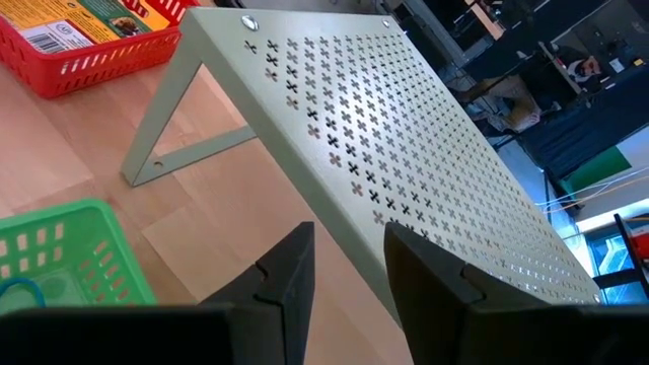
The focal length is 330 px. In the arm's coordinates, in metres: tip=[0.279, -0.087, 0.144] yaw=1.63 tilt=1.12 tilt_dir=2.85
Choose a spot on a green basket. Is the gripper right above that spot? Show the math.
Green basket: at (66, 251)
Spot straight below the gripper: (191, 331)
Gap right in the image ≈ -0.084 m
Gap up in the image ≈ 0.025 m
Image right, in the arm's axes = (cos(yaw), sin(yaw)) = (cos(1.63), sin(1.63)) = (-0.059, 0.998)
Image up, in the arm's axes = (-sin(yaw), cos(yaw)) = (-0.998, -0.059)
Move = gap right × image right + gap up × image up = -0.084 × (-0.059, 0.998) + 0.025 × (-0.998, -0.059) = (-0.020, -0.085) m
Goal = tip + move = (0.279, -0.087) + (-0.020, -0.085) = (0.259, -0.172) m
Length of the move = √((-0.020)² + (-0.085)²) = 0.087 m
Lined up (within 0.02 m)? 0.087 ≥ 0.02, so no
